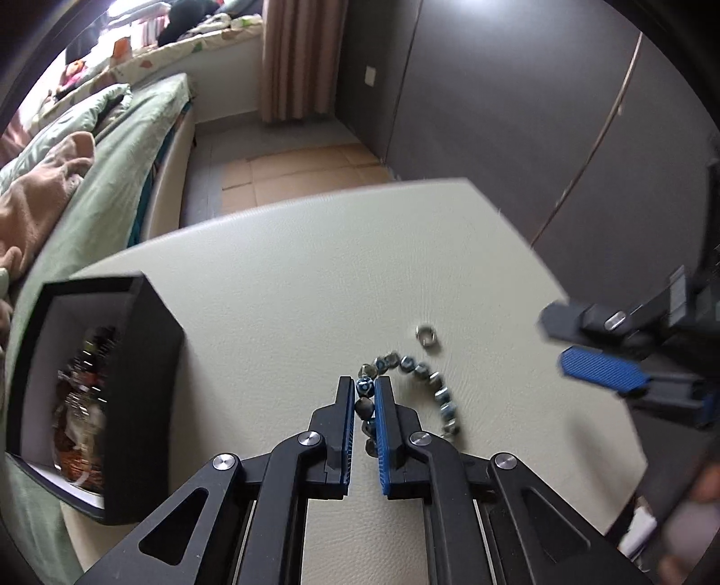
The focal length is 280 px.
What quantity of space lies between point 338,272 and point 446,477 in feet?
0.484

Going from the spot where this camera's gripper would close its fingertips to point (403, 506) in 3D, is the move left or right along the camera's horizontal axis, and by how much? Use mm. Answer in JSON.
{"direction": "right", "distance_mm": 21}

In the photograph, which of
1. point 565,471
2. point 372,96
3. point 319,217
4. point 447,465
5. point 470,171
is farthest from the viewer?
point 372,96

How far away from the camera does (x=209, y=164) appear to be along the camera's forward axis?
0.979 meters

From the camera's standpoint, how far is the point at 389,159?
39.54 inches

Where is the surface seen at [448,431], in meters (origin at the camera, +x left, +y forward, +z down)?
(-0.047, 0.134, 0.064)

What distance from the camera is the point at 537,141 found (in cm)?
42.2

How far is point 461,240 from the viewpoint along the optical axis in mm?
213

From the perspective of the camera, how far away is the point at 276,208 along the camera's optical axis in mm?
210

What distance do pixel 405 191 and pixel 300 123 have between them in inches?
56.30

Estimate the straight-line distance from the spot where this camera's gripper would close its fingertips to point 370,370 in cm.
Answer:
1.2

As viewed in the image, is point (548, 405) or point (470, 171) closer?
point (548, 405)

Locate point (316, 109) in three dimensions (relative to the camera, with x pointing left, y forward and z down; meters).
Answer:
(0.252, 1.218, -1.127)

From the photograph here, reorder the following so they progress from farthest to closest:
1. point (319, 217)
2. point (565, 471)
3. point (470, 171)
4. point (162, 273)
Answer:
point (470, 171), point (319, 217), point (162, 273), point (565, 471)

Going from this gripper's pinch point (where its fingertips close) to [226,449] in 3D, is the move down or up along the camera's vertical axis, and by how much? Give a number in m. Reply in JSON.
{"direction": "down", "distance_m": 0.035}

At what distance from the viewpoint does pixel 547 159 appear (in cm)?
42.2

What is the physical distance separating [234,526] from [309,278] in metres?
0.150

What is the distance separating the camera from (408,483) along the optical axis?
62mm

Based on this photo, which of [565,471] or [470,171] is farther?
[470,171]

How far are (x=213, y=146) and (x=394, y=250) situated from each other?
1413 mm

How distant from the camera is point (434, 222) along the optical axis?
22.1 cm

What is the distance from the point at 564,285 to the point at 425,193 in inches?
18.17

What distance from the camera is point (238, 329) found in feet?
0.501

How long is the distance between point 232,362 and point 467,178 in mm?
761

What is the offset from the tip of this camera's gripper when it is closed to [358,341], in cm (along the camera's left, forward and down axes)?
(0.2, 2.9, -1.8)

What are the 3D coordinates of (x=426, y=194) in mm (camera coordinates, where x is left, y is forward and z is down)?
(-61, 241, -113)

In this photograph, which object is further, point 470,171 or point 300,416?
point 470,171
